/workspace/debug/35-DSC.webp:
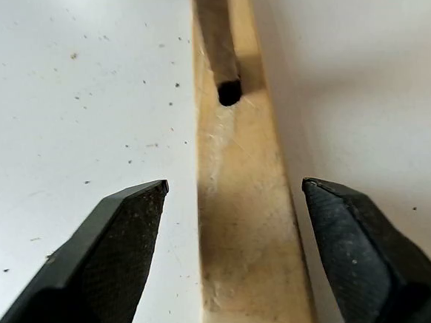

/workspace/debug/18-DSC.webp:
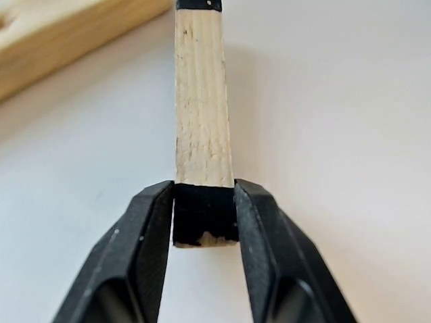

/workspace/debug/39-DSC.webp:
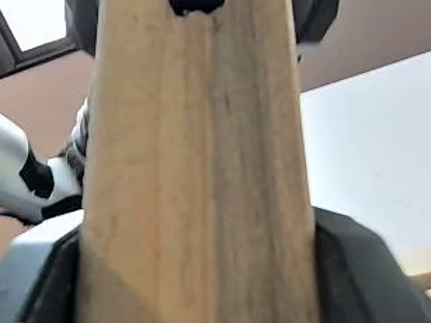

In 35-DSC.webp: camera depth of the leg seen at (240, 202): 8.8 cm.
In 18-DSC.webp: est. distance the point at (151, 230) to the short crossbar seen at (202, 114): 6.6 cm.
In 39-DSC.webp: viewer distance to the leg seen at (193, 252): 7.8 cm.
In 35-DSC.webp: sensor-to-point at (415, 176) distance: 10.3 cm.
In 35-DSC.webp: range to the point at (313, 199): 8.6 cm.
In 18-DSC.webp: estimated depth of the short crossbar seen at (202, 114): 10.8 cm.
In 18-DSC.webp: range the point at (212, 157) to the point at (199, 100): 3.3 cm.
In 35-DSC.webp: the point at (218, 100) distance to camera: 10.5 cm.
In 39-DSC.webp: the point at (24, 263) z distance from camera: 7.1 cm.
